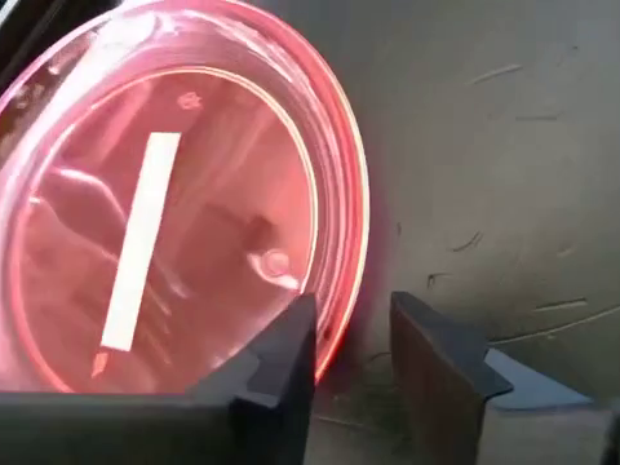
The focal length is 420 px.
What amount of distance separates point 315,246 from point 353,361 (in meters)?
0.034

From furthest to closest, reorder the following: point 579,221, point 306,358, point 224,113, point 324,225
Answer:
1. point 224,113
2. point 324,225
3. point 579,221
4. point 306,358

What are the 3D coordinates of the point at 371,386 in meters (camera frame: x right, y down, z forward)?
(0.016, 0.040, 0.109)

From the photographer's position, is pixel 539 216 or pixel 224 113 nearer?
pixel 539 216

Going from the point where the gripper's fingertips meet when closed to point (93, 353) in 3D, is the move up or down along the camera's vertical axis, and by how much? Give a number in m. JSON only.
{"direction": "down", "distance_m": 0.021}

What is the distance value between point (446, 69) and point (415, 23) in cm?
1.9

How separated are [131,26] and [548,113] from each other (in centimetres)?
14.4

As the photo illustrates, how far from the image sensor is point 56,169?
161mm

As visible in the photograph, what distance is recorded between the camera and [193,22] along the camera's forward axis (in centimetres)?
14.6

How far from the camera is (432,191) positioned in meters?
0.113

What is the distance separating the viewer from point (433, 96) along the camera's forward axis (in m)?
0.118

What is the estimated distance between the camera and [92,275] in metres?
0.148

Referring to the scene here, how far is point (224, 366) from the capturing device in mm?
66

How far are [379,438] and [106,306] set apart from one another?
0.100 metres

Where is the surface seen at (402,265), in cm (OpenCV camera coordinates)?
(2.5, 0.9, 11.2)

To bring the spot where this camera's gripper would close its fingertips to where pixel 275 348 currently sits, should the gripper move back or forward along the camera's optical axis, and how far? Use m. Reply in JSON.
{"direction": "back", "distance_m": 0.037}

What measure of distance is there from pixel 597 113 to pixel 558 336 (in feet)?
0.184

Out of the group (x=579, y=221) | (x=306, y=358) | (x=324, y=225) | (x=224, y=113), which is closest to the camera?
(x=306, y=358)

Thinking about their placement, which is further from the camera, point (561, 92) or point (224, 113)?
point (224, 113)

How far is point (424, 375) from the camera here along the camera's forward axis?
0.080m

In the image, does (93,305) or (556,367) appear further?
(93,305)

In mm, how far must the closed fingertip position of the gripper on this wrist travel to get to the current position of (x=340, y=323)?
6

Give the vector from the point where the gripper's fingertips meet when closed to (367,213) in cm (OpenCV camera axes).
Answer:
(0.5, -2.5, 0.9)

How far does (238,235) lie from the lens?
13.4 cm

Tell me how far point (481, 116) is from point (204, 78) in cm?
9.3

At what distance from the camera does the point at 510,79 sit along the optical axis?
0.367 ft

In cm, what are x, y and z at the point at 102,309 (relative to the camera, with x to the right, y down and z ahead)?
(-7.2, 2.7, 14.4)
